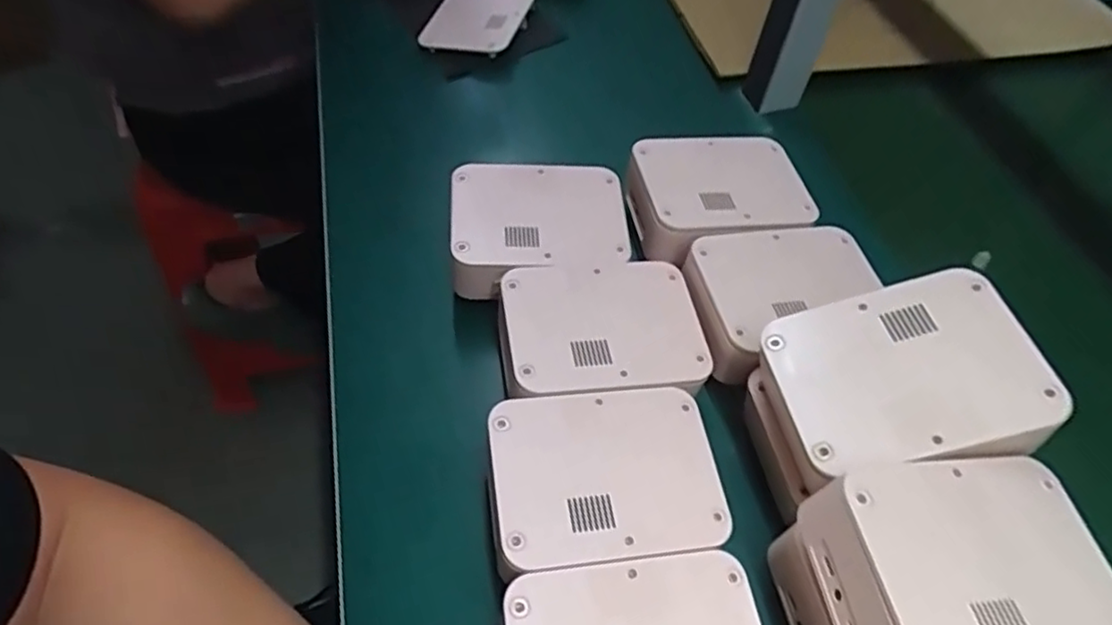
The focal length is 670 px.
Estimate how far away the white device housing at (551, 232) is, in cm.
50.1
